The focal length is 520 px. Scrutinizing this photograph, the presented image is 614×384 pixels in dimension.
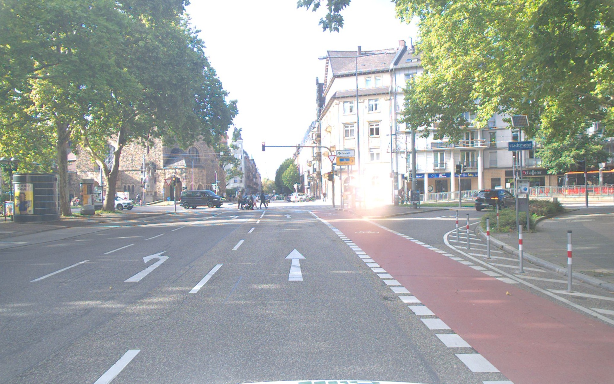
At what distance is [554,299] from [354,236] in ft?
33.1

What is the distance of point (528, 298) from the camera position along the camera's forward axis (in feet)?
24.9

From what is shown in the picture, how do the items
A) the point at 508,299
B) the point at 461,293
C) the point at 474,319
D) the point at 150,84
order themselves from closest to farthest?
the point at 474,319 < the point at 508,299 < the point at 461,293 < the point at 150,84

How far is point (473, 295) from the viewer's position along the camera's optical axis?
7914 millimetres

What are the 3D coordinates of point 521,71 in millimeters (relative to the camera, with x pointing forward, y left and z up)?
(11287, -4575, 2446)

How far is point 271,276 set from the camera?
9.51 m

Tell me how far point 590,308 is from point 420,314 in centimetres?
238

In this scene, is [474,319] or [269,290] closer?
[474,319]

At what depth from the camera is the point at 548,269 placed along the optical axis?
10.5 metres

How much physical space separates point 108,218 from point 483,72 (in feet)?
86.9

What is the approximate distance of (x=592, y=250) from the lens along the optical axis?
12455 mm

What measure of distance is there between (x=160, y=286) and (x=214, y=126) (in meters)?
38.3

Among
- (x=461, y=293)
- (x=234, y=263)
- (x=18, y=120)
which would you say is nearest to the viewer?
(x=461, y=293)

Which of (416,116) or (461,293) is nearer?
(461,293)

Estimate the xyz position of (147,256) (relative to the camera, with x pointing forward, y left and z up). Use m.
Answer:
(12.58, 4.01, -1.57)

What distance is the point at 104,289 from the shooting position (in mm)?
8018

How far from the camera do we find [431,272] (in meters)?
9.97

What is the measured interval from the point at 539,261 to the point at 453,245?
140 inches

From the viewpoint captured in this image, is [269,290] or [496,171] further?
[496,171]

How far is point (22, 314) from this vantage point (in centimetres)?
656

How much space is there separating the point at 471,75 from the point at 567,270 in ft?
72.4

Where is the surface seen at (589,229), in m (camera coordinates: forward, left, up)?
(17.58, -9.45, -1.33)

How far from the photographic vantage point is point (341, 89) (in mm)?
79442
